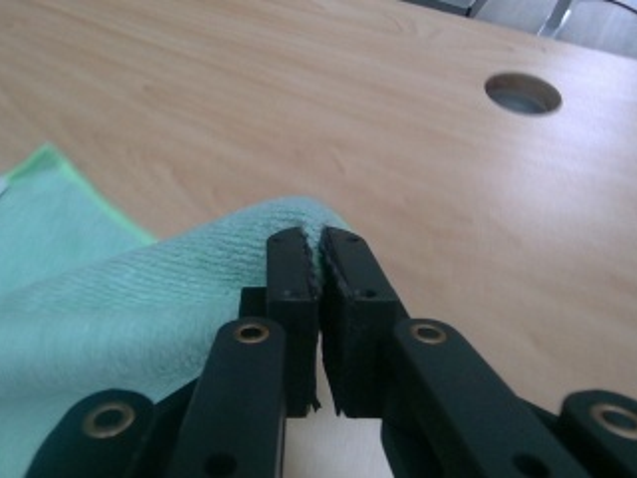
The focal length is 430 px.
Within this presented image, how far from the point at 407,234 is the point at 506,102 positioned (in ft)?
0.463

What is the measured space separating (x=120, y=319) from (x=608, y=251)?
0.776 feet

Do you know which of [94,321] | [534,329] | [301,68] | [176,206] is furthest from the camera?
[301,68]

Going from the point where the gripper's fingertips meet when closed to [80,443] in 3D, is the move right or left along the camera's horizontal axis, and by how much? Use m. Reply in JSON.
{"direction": "left", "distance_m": 0.027}

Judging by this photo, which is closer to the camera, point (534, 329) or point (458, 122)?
point (534, 329)

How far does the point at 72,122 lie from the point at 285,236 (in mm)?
220

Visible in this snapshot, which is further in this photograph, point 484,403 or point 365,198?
point 365,198

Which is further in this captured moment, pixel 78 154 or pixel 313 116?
pixel 313 116

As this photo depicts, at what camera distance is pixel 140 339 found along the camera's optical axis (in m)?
0.174

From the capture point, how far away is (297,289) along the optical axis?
0.273 feet

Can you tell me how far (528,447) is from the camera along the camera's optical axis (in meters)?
0.051

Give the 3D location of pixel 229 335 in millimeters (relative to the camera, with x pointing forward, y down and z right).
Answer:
(71, 16, -15)

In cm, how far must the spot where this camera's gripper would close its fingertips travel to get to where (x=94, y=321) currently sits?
11.7

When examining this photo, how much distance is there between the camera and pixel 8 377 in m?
0.159

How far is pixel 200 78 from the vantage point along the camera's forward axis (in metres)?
0.299

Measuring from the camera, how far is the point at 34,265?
0.199m

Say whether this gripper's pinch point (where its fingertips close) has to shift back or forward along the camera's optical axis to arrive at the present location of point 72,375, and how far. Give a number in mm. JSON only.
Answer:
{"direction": "forward", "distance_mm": 51}

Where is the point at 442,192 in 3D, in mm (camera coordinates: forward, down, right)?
(248, -26, 68)

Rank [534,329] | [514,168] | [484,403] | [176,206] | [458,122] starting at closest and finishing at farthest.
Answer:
[484,403], [534,329], [176,206], [514,168], [458,122]

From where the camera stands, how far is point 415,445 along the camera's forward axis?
6.8cm

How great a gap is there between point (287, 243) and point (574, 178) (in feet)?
0.712

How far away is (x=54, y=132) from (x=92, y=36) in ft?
0.382

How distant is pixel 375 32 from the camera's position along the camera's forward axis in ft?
1.144

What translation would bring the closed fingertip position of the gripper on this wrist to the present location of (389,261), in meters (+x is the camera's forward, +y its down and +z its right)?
(0.104, 0.005, 0.036)

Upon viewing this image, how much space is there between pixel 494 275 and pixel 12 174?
0.879ft

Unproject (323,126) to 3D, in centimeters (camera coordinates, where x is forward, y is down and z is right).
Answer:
(27.5, -7.1, 0.3)

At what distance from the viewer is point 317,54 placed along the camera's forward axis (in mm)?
325
